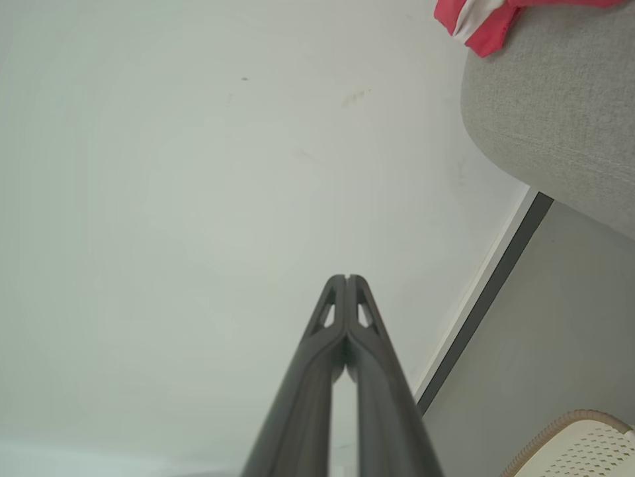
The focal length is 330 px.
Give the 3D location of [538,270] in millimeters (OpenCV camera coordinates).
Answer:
(435, 61, 587)

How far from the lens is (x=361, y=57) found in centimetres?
49.2

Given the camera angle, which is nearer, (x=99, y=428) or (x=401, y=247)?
(x=401, y=247)

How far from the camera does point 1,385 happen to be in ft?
2.48

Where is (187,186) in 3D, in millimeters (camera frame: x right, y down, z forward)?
(-218, -86, 571)

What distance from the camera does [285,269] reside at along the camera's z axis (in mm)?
640

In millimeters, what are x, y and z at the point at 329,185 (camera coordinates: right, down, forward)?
(19, -92, 572)

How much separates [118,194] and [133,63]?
0.679 ft

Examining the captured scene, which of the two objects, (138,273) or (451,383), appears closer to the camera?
(138,273)

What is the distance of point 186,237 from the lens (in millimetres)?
610

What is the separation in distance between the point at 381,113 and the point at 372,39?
0.10 m

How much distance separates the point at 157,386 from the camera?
0.77m

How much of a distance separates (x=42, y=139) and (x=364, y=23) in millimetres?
523

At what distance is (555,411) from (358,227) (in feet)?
1.53

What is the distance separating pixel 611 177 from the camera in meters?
0.18

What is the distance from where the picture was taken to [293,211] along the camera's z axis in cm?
59.1

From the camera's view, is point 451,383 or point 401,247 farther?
point 451,383

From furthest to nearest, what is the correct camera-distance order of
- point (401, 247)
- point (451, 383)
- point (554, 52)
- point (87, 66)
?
point (451, 383)
point (401, 247)
point (87, 66)
point (554, 52)

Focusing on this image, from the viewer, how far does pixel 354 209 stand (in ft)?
1.94

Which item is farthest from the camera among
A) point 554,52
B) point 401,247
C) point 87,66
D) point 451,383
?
point 451,383

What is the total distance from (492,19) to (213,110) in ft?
1.32

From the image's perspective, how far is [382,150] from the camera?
54.8 centimetres

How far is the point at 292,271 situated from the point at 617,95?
1.792 feet
